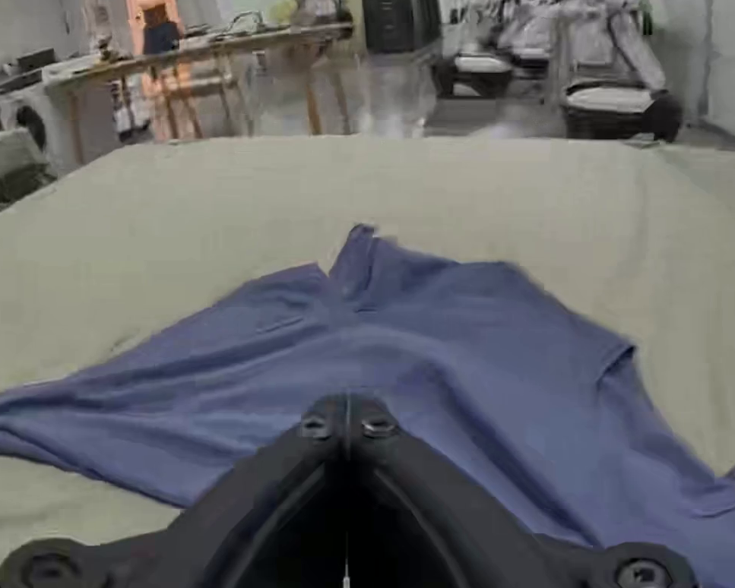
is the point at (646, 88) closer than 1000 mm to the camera no
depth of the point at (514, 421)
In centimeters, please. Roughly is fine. 31 cm
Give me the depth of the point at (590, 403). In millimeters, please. 312 mm
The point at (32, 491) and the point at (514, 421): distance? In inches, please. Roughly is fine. 15 in
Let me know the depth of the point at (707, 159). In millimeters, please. 739 mm
